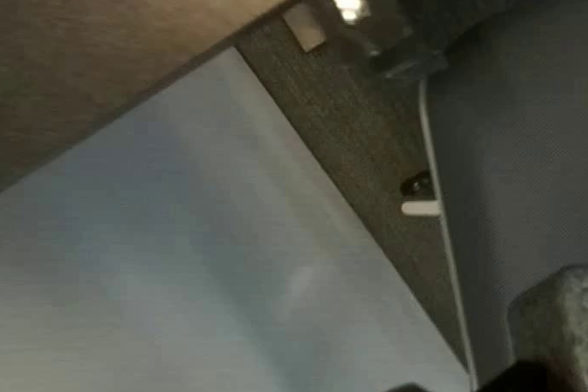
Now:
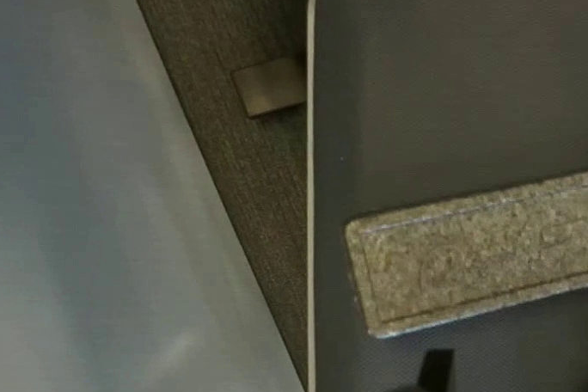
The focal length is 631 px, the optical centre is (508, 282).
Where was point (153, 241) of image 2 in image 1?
[265, 208]
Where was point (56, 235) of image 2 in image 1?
[205, 247]
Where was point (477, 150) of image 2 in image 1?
[583, 212]
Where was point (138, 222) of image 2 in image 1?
[250, 196]
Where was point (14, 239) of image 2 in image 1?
[184, 268]
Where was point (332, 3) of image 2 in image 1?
[440, 117]
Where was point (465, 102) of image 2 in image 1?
[567, 175]
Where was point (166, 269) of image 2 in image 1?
[283, 230]
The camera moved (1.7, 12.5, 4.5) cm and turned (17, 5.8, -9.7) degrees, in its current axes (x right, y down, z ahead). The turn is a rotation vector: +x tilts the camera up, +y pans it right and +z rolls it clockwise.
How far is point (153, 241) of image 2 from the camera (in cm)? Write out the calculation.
In image 1: (265, 208)
Lens distortion: small
With the camera's turn undone = (265, 208) rotated by (-17, -5.8, 9.7) degrees = (189, 349)
Disparity in y = 349 - 241 = 108 px
Pixels from centre = 349 - 282 = 67 px
Depth = (focal length × move down - pixels from centre × move ahead) / disparity = (631 × 12.5 - 67 × 4.5) / 108 = (7887.5 - 301.5) / 108 = 7586 / 108 = 70.2 cm
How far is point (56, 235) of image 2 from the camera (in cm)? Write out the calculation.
In image 1: (205, 247)
Lens distortion: small
With the camera's turn undone = (205, 247) rotated by (-17, -5.8, 9.7) degrees = (111, 379)
Disparity in y = 379 - 235 = 144 px
Pixels from centre = 379 - 282 = 97 px
Depth = (focal length × move down - pixels from centre × move ahead) / disparity = (631 × 12.5 - 97 × 4.5) / 144 = (7887.5 - 436.5) / 144 = 7451 / 144 = 51.7 cm
